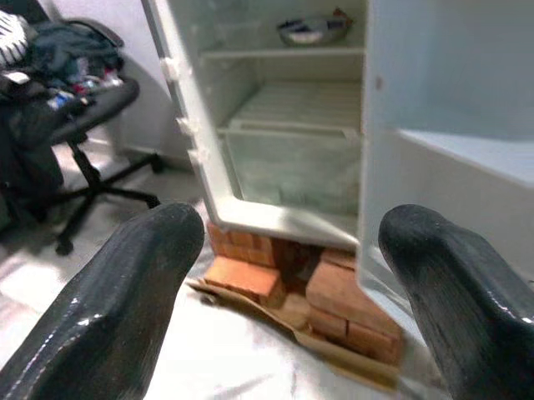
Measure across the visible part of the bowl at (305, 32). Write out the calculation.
Real size ≈ 13.1 cm
Endpoints: (280, 36), (349, 26)
Apparent size = √((349 − 280)² + (36 − 26)²) = 70 px
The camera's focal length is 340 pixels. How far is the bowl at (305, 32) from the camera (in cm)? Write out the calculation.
Distance from the camera = focal length × real size / apparent size = 340 × 13.1 / 70 = 63.6 cm
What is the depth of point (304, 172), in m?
0.821
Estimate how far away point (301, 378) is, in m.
0.803
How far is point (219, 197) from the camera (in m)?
0.886
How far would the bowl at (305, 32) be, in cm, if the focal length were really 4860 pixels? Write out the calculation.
Distance from the camera = focal length × real size / apparent size = 4860 × 13.1 / 70 = 909.5 cm
